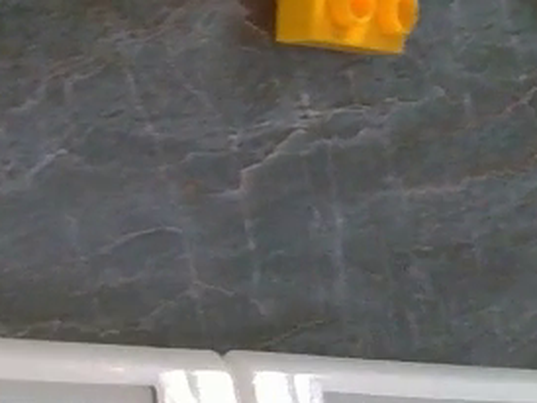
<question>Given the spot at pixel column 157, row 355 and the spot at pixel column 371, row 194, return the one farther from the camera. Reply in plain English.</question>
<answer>The spot at pixel column 371, row 194 is deeper.</answer>
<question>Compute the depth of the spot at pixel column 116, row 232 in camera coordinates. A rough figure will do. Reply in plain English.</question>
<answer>About 16 centimetres.</answer>
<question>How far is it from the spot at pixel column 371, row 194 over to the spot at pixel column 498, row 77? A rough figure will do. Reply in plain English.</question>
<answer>It comes to 4 centimetres.</answer>
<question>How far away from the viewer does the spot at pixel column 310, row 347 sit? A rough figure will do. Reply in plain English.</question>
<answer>Around 18 centimetres.</answer>
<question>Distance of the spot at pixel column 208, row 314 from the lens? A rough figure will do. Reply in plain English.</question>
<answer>17 centimetres.</answer>
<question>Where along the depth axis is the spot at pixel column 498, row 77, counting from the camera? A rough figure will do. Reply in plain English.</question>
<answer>About 19 centimetres.</answer>
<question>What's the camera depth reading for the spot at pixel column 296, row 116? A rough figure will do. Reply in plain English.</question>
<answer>The depth is 17 centimetres.</answer>
